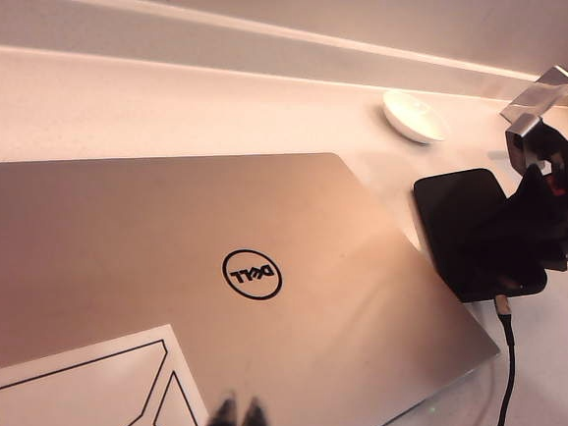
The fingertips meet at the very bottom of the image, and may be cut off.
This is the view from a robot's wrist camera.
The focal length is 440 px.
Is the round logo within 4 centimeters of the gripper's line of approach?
No.

